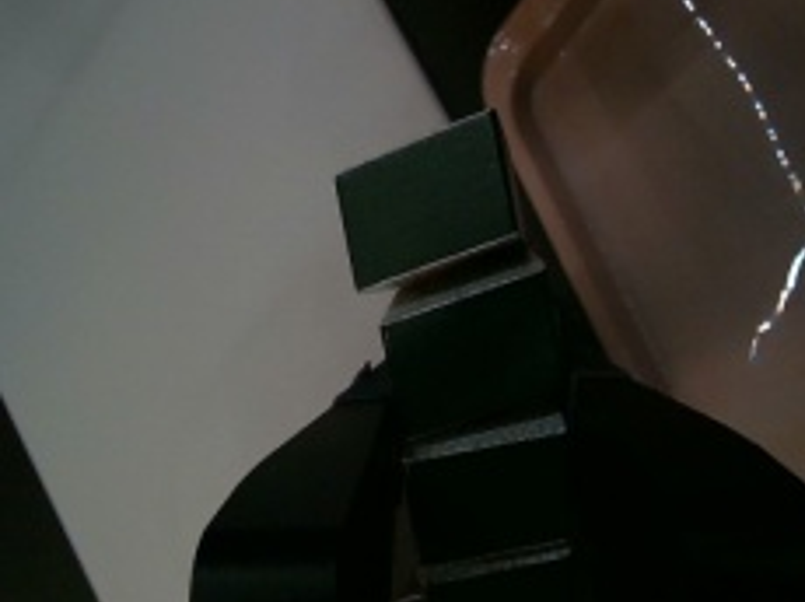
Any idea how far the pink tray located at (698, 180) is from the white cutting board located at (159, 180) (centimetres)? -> 24.7 cm
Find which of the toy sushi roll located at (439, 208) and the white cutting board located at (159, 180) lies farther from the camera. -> the white cutting board
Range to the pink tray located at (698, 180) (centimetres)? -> 19.8 cm
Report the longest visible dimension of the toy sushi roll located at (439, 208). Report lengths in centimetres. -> 3.5 cm
